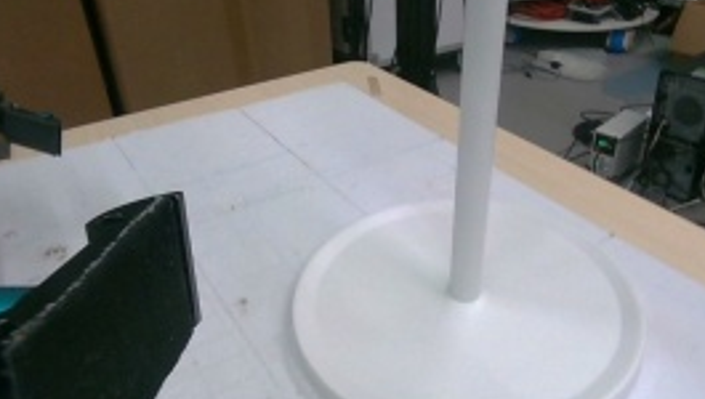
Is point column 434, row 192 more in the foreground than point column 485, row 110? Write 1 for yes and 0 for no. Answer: 0
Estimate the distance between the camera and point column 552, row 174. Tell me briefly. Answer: Roughly 490 millimetres.
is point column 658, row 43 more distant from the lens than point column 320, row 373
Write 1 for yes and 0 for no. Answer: 1
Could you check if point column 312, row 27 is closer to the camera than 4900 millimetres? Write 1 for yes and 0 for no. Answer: 1
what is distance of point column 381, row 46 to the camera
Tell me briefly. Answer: 2226 millimetres or so.
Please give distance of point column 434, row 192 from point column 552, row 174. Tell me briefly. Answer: approx 110 millimetres
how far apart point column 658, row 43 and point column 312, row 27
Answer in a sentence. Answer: I get 1817 millimetres.
